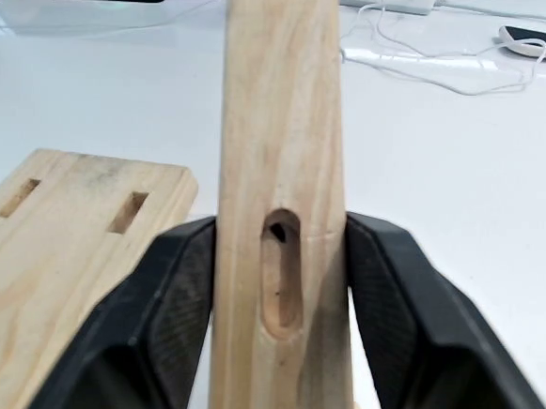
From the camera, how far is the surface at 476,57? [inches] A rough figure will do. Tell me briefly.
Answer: About 16 inches.
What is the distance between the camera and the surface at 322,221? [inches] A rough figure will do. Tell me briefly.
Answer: Looks like 3 inches.
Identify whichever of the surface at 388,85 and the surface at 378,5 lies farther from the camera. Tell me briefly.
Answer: Farther: the surface at 378,5
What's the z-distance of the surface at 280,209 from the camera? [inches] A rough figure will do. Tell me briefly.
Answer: 3 inches, roughly.
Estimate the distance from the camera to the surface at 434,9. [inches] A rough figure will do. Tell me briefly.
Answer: 21 inches.
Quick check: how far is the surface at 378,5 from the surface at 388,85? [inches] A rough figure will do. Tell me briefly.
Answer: About 11 inches.
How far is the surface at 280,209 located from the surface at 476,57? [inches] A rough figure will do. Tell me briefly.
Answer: 19 inches or so.
